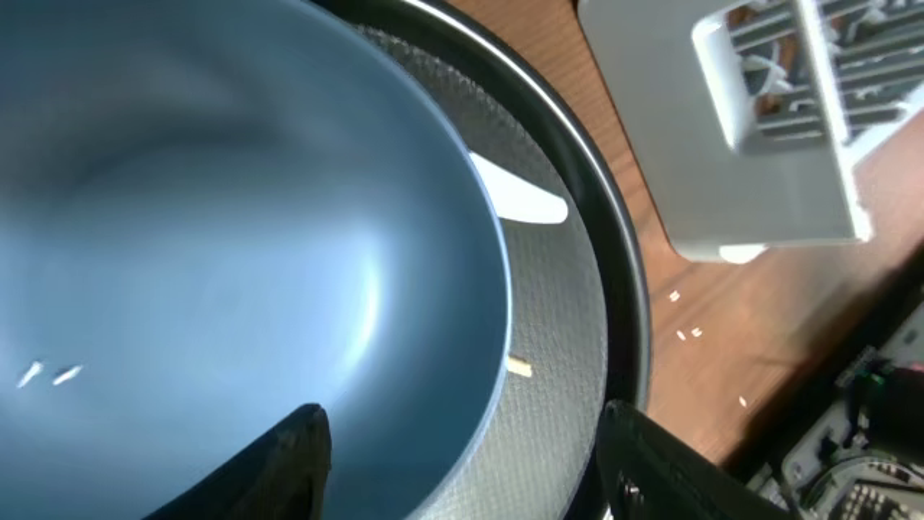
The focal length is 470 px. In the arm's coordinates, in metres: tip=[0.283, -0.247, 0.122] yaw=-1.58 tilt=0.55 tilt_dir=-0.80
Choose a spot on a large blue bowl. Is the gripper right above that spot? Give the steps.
Large blue bowl: at (254, 257)
Where the gripper would land: (352, 313)
Offset right in the image ≈ -0.039 m
Offset up in the image ≈ 0.026 m
Image right, in the arm's axes = (cos(yaw), sin(yaw)) = (cos(-1.58), sin(-1.58)) = (-0.009, -1.000)
Image up, in the arm's axes = (-sin(yaw), cos(yaw)) = (1.000, -0.009)
Move = offset right × image right + offset up × image up = -0.039 × (-0.009, -1.000) + 0.026 × (1.000, -0.009) = (0.026, 0.039) m
New position = tip + move = (0.283, -0.247) + (0.026, 0.039) = (0.309, -0.208) m
Length of the move = √(0.026² + 0.039²) = 0.047 m
Lined up (within 0.02 m)? 0.047 ≥ 0.02, so no
